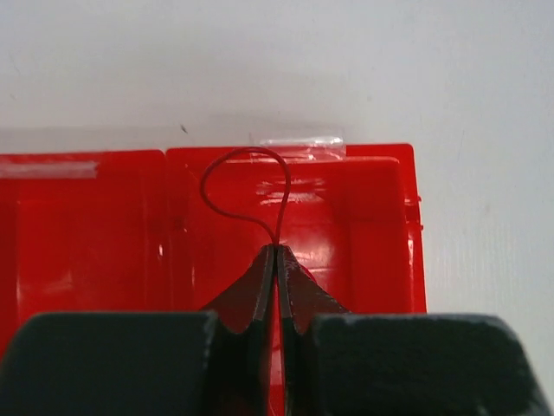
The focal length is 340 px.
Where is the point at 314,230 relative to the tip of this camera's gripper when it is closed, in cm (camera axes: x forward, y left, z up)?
(8.3, -2.6, 0.6)

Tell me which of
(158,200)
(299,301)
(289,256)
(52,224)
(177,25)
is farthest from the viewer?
(177,25)

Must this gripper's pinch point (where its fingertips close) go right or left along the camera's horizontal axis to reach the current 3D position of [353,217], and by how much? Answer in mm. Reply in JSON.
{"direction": "right", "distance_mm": 51}

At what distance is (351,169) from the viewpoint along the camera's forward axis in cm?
17.1

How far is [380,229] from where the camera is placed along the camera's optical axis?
186mm

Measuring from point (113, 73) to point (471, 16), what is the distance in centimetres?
27.1

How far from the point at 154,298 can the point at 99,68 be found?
0.17 metres

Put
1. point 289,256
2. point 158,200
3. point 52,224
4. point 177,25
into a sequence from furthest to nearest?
point 177,25
point 52,224
point 158,200
point 289,256

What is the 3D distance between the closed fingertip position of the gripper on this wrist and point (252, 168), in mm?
43

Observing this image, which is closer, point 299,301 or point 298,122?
point 299,301

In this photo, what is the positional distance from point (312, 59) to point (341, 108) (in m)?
0.04

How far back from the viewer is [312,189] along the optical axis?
0.758 ft

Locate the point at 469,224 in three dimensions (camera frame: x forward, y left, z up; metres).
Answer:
(0.247, -0.139, -0.008)

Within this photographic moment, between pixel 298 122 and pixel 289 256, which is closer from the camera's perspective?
pixel 289 256

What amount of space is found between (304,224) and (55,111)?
0.600ft

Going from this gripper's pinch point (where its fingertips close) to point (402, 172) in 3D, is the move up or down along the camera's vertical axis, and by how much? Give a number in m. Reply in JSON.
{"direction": "up", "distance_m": 0.037}

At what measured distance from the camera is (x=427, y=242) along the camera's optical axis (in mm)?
243

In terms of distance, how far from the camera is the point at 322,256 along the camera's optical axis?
23.2 centimetres

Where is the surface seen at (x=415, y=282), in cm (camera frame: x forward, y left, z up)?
(16.3, -6.5, -3.3)

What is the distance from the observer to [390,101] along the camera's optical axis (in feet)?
0.82

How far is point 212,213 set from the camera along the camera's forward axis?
8.91 inches

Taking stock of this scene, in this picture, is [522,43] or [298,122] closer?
[298,122]

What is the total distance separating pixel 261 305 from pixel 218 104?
186 mm

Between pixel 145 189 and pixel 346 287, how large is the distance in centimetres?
14.5

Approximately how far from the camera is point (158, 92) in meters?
0.23

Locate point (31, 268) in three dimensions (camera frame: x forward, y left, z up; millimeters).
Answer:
(214, 158, -35)

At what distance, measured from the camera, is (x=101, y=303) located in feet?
0.71
